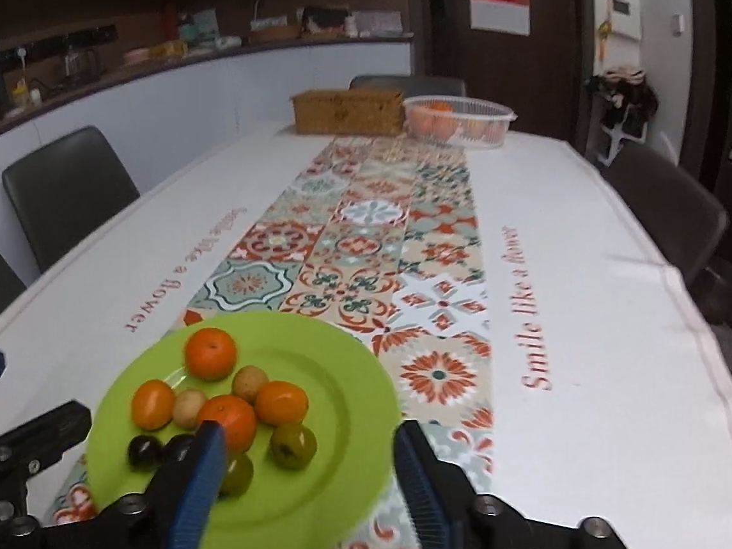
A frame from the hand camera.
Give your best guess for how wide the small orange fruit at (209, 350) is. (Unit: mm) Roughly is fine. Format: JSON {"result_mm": 41}
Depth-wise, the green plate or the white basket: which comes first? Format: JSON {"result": "green plate"}
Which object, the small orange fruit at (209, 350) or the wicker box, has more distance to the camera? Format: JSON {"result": "wicker box"}
